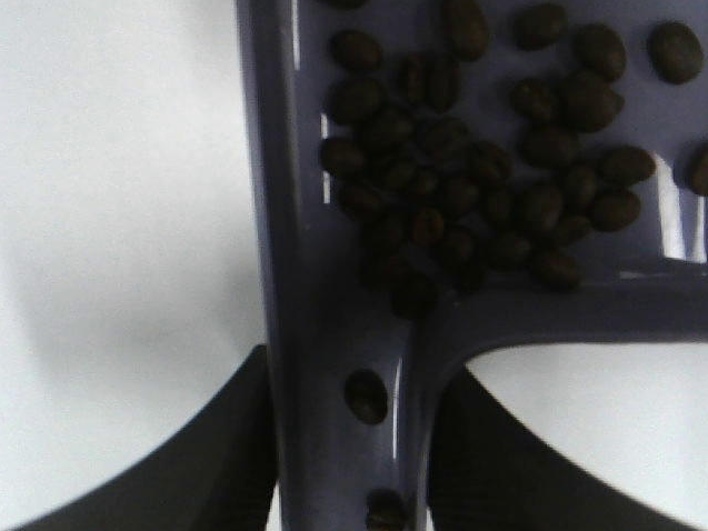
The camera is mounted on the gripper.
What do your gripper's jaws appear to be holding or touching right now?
They appear to be at the narrow, spout-like end of a dark tray with brown beans in it.

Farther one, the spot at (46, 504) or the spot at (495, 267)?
spot at (46, 504)

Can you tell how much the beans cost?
No, the price of the beans can't be told from this photo.

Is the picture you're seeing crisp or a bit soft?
It's a bit soft, with fine details looking slightly blurred.

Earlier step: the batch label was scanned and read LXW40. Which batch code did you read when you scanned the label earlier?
The batch code I read was LXW40.

